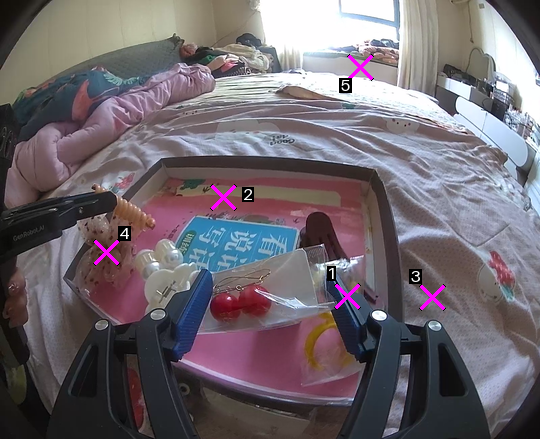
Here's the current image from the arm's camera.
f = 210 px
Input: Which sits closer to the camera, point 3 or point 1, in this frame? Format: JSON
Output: {"answer": "point 1"}
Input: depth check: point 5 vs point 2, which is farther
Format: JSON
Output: {"answer": "point 5"}
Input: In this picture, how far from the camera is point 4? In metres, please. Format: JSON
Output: {"answer_m": 0.17}
